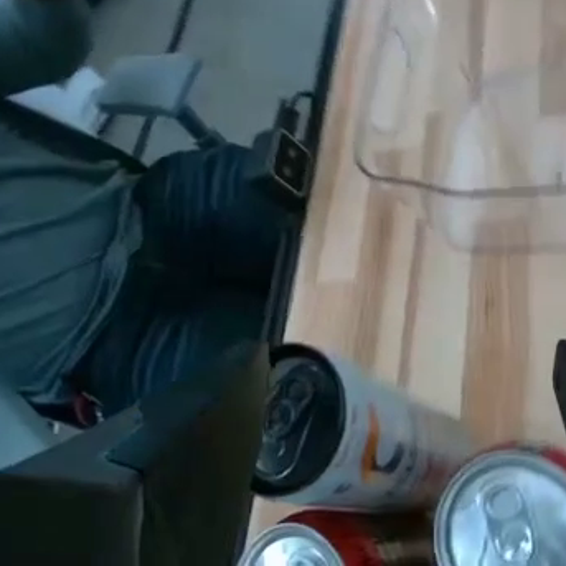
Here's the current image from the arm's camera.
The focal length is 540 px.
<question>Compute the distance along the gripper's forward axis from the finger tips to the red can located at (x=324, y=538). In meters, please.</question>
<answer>Approx. 0.057 m</answer>
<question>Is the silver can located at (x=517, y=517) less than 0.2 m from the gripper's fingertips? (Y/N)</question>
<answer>Y</answer>
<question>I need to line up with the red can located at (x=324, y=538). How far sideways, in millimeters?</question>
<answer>Left 25 mm</answer>
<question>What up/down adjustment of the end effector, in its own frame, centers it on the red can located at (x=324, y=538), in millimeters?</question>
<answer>Down 108 mm</answer>
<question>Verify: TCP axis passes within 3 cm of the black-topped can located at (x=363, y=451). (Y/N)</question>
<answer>N</answer>
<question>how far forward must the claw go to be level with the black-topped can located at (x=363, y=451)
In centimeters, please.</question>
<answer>Approx. 6.0 cm</answer>
